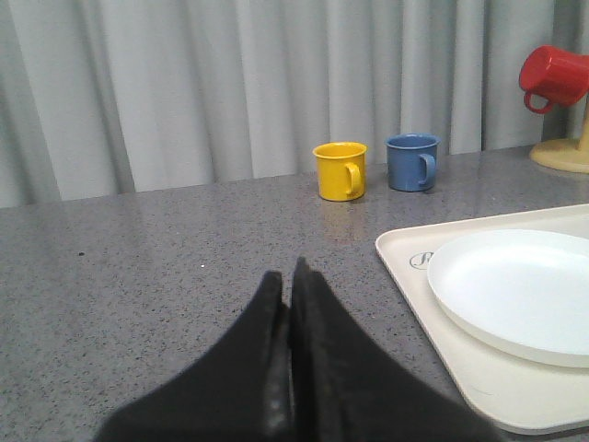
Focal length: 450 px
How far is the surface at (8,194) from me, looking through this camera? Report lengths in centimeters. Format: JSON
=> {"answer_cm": 73.8}
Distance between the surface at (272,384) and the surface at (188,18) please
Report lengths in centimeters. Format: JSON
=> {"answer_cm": 69.8}
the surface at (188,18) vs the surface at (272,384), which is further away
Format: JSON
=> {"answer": "surface at (188,18)"}
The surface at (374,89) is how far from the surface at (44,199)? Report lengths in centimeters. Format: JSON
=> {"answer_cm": 58.3}
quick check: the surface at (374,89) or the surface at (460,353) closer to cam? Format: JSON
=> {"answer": "surface at (460,353)"}
